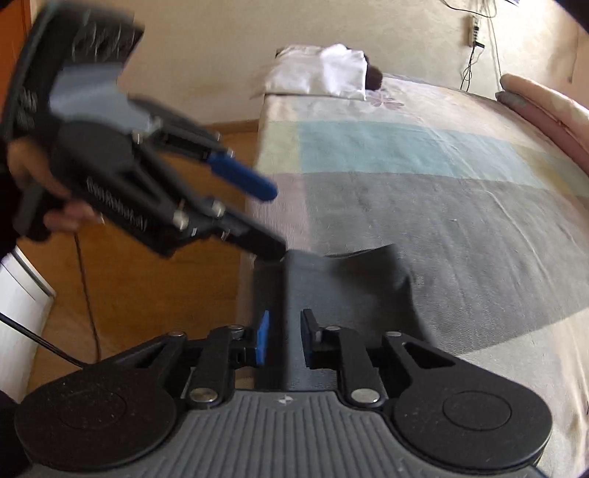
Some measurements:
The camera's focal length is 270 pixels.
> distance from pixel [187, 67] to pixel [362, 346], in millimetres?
roughly 1544 mm
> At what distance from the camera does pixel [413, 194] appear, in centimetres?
Roughly 29.4 cm.
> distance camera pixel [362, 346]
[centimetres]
8.1 cm.
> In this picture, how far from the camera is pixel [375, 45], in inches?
Close to 42.0 in.
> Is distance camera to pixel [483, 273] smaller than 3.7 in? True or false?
False.
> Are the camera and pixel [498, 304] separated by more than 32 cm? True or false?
False.
